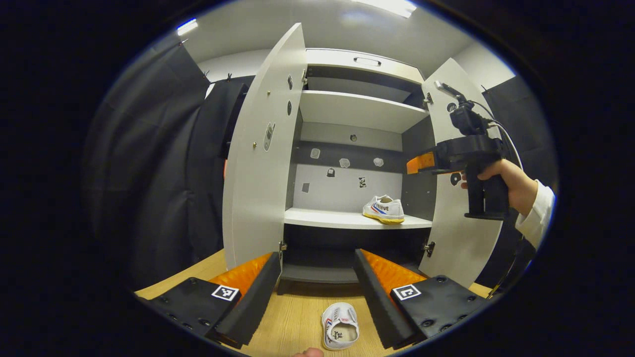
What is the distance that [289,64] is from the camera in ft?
0.856

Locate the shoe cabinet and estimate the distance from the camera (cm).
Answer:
(362,111), 56.1 cm

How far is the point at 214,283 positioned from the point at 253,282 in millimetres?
29

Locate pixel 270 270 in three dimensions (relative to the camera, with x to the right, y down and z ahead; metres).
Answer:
(-0.039, 0.086, 0.112)

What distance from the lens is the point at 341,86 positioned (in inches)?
23.98

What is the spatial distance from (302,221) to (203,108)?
1.131m

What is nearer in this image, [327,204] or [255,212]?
[255,212]

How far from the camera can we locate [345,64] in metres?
0.461

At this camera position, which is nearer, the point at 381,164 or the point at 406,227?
the point at 406,227

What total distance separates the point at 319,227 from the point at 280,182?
41.5 centimetres

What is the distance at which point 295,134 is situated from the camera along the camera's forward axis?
590mm

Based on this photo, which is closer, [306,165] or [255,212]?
[255,212]

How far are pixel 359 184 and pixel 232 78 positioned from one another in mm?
1342

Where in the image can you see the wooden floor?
(292, 317)

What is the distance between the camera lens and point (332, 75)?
53.5 cm

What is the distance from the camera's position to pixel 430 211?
432mm

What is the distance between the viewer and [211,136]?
0.844m

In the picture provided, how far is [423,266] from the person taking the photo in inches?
14.51

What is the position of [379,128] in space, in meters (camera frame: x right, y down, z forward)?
(0.307, -0.295, 0.691)
